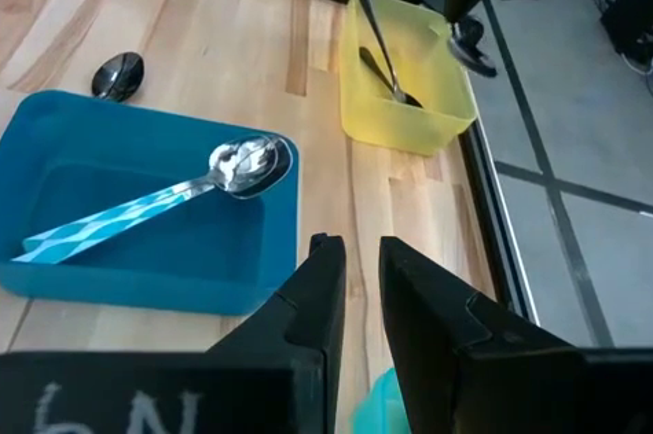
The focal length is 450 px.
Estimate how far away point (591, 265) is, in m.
1.72
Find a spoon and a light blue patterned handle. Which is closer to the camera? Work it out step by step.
Spoon: pixel (250, 161), depth ≈ 31.7 cm
Light blue patterned handle: pixel (51, 246), depth ≈ 28.0 cm
Comparison: 28.0 < 31.7
Closer to the camera: light blue patterned handle
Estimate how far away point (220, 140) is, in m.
0.34
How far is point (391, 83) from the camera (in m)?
0.52
